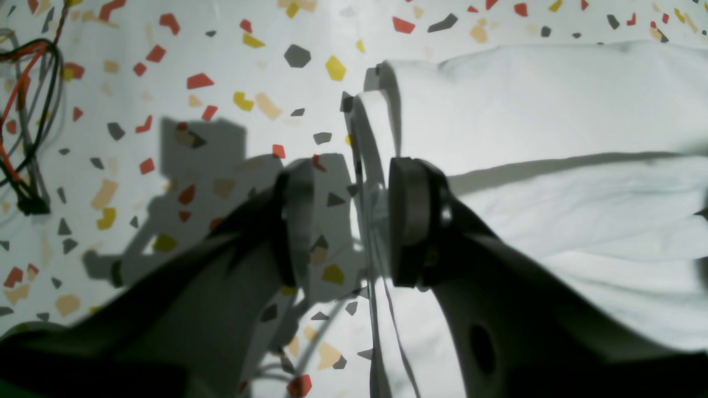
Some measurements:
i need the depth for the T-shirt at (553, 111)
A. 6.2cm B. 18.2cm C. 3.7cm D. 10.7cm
B
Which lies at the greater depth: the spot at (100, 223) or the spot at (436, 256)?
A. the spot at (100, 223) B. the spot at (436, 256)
A
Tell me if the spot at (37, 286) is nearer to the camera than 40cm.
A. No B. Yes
B
